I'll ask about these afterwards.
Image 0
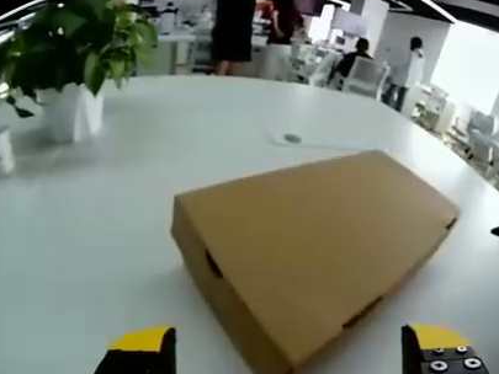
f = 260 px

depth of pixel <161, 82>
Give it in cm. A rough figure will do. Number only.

83

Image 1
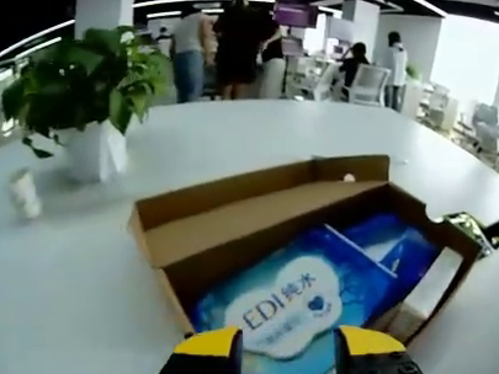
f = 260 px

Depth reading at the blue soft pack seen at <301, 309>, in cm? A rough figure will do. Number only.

20

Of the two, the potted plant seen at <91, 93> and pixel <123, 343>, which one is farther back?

potted plant seen at <91, 93>

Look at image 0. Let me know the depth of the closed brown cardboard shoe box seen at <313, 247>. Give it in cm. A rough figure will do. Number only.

18

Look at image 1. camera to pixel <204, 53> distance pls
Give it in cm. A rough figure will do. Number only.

249

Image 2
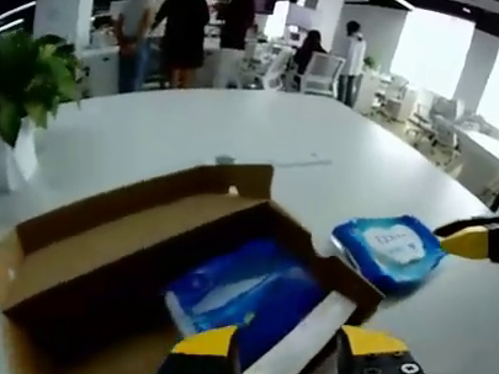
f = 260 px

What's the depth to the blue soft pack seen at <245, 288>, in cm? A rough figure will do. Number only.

21

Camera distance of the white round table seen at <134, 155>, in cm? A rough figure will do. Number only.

49

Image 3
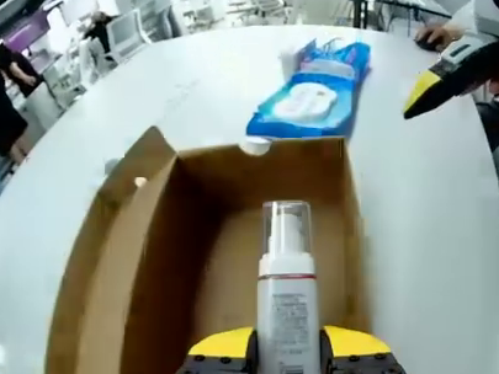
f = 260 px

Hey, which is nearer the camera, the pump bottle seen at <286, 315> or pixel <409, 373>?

pump bottle seen at <286, 315>

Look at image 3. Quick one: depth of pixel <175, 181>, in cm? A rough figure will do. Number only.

23

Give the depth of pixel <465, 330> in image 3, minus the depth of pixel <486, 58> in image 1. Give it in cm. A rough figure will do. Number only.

-286

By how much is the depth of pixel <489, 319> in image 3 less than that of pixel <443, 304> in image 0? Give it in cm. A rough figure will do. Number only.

9

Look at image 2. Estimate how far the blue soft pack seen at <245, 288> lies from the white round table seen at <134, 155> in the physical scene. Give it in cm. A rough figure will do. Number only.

39

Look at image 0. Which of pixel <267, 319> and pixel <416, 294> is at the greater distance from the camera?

pixel <416, 294>

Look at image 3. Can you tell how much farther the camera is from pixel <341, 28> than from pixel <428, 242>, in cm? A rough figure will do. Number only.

44

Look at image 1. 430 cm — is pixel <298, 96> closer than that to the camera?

Yes

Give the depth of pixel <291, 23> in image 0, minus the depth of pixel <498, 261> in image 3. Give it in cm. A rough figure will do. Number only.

232

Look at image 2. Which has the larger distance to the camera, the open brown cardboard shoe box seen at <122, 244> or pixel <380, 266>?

pixel <380, 266>

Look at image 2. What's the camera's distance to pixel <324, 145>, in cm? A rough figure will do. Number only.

64

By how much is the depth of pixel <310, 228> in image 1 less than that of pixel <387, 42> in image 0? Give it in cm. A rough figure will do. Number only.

487

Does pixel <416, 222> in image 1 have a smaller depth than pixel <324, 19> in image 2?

Yes

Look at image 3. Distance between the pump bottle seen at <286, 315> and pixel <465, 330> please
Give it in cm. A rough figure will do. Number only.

20

